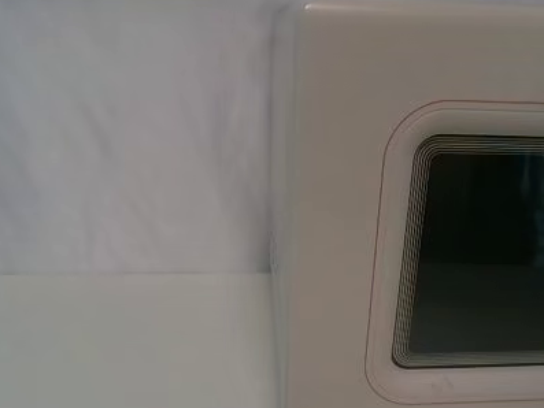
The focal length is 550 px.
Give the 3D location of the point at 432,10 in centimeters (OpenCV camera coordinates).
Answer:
(6.5, -7.8, 22.2)

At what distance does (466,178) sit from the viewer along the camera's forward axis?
9.79 inches

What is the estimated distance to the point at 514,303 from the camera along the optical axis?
0.274m

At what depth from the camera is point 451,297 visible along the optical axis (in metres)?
0.270

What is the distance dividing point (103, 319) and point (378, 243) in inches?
12.18

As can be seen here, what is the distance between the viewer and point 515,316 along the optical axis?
27.6 centimetres

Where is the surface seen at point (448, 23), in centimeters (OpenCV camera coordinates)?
(7.1, -7.2, 22.2)

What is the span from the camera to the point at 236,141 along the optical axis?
1.757 ft

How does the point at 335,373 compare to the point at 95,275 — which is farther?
the point at 95,275

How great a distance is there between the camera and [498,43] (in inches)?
8.84

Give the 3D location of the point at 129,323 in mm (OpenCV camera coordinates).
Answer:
(-123, 104, 470)

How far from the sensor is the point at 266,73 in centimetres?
51.5

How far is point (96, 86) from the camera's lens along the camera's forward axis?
0.511m

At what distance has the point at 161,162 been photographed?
21.20 inches

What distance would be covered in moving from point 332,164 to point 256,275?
0.344 meters

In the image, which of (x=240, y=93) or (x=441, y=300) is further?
(x=240, y=93)

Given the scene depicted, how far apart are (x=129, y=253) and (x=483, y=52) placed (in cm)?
42.9

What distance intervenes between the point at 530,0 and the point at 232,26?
0.276 meters

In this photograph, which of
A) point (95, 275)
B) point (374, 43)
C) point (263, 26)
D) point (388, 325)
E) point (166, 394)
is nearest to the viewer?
point (374, 43)

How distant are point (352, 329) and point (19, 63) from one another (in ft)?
1.300

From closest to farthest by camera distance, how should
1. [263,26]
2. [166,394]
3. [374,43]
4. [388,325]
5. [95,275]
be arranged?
[374,43], [388,325], [166,394], [263,26], [95,275]

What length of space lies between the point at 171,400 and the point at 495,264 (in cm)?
23.8
